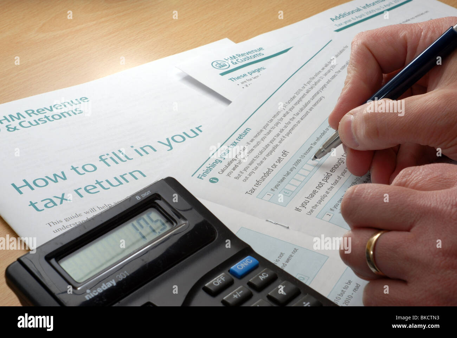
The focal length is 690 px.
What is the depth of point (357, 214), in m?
0.319
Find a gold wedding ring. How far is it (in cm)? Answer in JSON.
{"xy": [372, 252], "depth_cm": 30.9}
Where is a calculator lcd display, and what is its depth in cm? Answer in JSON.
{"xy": [115, 244], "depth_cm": 31.8}
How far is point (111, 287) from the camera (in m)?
0.300
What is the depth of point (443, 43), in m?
0.394
